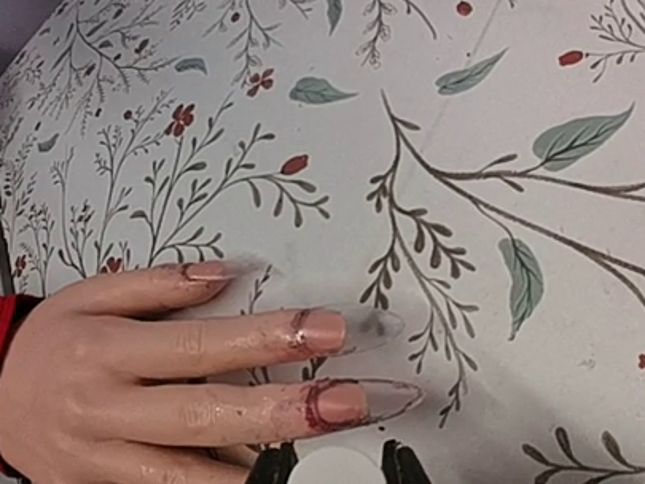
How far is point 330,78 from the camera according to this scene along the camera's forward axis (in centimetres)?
20.1

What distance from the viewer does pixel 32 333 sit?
0.589ft

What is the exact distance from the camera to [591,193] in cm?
13.0

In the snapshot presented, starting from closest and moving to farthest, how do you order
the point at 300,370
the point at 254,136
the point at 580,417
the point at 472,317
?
the point at 580,417, the point at 472,317, the point at 300,370, the point at 254,136

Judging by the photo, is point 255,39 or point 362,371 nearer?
point 362,371

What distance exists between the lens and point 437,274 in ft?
0.476

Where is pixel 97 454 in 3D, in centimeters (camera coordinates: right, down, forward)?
(-6.8, 6.6, 14.9)

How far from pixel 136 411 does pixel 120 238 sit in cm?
10.3

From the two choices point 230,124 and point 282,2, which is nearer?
point 230,124

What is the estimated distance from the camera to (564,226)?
0.430 feet

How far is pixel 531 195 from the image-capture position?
139 millimetres

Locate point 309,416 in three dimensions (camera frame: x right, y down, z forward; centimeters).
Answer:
(-0.3, 4.0, 12.0)

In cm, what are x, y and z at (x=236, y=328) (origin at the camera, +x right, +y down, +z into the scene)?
(-2.3, 2.3, 14.3)

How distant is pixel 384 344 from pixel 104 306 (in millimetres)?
99

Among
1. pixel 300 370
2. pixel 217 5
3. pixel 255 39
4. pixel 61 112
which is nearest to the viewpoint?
pixel 300 370

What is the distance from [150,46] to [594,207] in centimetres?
26.6

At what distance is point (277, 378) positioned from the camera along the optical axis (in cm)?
15.8

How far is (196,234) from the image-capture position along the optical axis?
0.666 ft

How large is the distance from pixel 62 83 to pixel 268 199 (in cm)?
25.7

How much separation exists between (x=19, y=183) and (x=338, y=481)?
0.321 metres

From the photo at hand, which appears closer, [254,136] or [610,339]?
[610,339]

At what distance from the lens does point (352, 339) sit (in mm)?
150

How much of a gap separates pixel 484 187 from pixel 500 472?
0.077m
